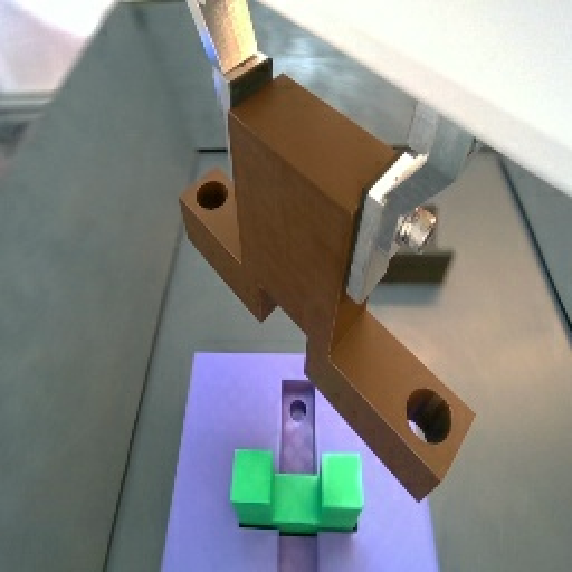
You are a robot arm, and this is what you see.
Question: quick q: the surface at (432,168) farther from cam than the surface at (374,309)? Return a boolean.
Answer: false

Question: quick q: the surface at (387,273) farther from cam than the surface at (416,367)? Return a boolean.
Answer: true

Question: quick q: the surface at (99,316) farther from cam than the surface at (481,275)? Return a boolean.
Answer: false

Question: Report the depth value at the surface at (77,177). (in cm) Digits only.
Answer: 43.8

Question: Estimate the distance that separates the surface at (481,275) and the surface at (374,309). (in cm) Digits only.
Answer: 16.2

Question: Q: distance between the surface at (416,367) and the surface at (77,177), in cm? Digits only.
Answer: 43.8

Question: In three-dimensional space, how far apart are the surface at (432,168) and the surface at (387,273), in cm? Digits only.
Answer: 39.3

